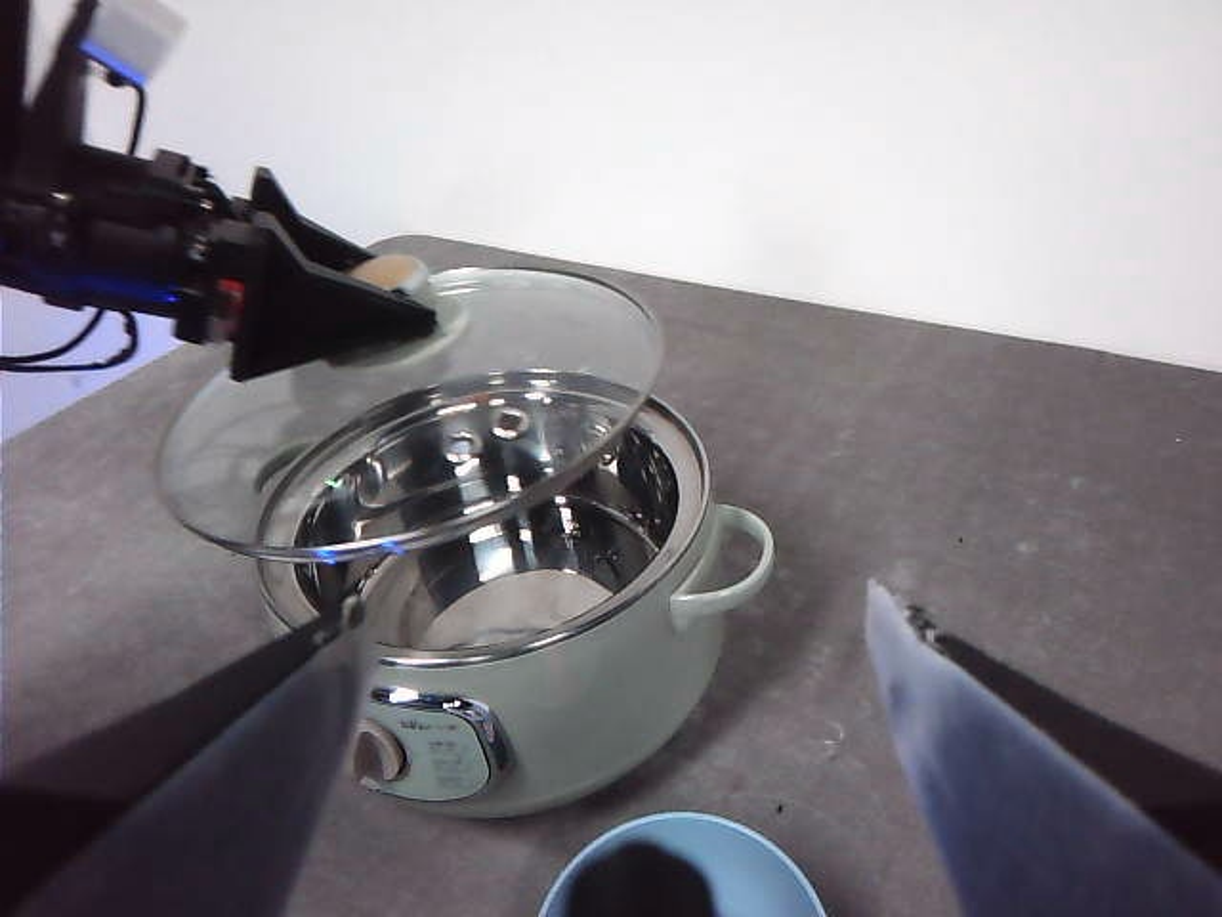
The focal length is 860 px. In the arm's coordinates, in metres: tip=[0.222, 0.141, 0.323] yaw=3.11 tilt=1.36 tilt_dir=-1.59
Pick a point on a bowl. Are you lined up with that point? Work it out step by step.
Bowl: at (764, 877)
Where the gripper would land, going straight down: below the picture
Error right in the picture ~ 0.049 m
Error up in the picture ~ 0.114 m
Picture right, in the arm's axes = (cos(yaw), sin(yaw)) = (cos(3.11), sin(3.11)) = (-1.000, 0.032)
Picture up, in the arm's axes = (-sin(yaw), cos(yaw)) = (-0.032, -1.000)
Move = error right * picture right + error up * picture up = 0.049 * (-1.000, 0.032) + 0.114 * (-0.032, -1.000) = (-0.053, -0.112) m
New position = tip + move = (0.222, 0.141) + (-0.053, -0.112) = (0.169, 0.029) m
Distance to move = sqrt((-0.053)**2 + (-0.112)**2) = 0.124 m
Lined up (within 0.02 m)? 0.124 >= 0.02, so no
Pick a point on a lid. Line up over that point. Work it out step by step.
Lid: at (411, 409)
Where the gripper would land, going straight down: below the picture
Error right in the picture ~ -0.129 m
Error up in the picture ~ 0.321 m
Picture right, in the arm's axes = (cos(yaw), sin(yaw)) = (cos(3.11), sin(3.11)) = (-1.000, 0.032)
Picture up, in the arm's axes = (-sin(yaw), cos(yaw)) = (-0.032, -1.000)
Move = error right * picture right + error up * picture up = -0.129 * (-1.000, 0.032) + 0.321 * (-0.032, -1.000) = (0.119, -0.325) m
New position = tip + move = (0.222, 0.141) + (0.119, -0.325) = (0.341, -0.184) m
Distance to move = sqrt(0.119**2 + (-0.325)**2) = 0.346 m
Lined up before moving (within 0.02 m)? 0.346 >= 0.02, so no
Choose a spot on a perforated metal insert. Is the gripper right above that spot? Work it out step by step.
Perforated metal insert: at (506, 461)
Where the gripper would land, going straight down: below the picture
Error right in the picture ~ -0.078 m
Error up in the picture ~ 0.315 m
Picture right, in the arm's axes = (cos(yaw), sin(yaw)) = (cos(3.11), sin(3.11)) = (-1.000, 0.032)
Picture up, in the arm's axes = (-sin(yaw), cos(yaw)) = (-0.032, -1.000)
Move = error right * picture right + error up * picture up = -0.078 * (-1.000, 0.032) + 0.315 * (-0.032, -1.000) = (0.068, -0.317) m
New position = tip + move = (0.222, 0.141) + (0.068, -0.317) = (0.290, -0.176) m
Distance to move = sqrt(0.068**2 + (-0.317)**2) = 0.324 m
Lined up (within 0.02 m)? 0.324 >= 0.02, so no
